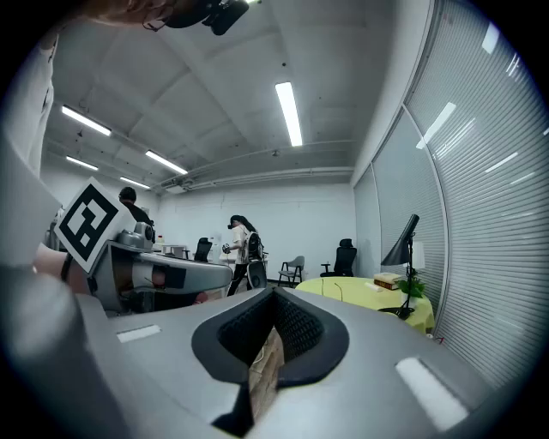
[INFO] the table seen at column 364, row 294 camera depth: 738 mm.
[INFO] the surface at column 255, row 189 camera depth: 3748 mm.
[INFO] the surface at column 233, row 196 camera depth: 3931 mm.
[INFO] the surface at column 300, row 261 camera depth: 2678 mm.
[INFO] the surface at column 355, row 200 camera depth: 2608 mm.
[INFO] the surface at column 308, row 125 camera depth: 2439 mm.
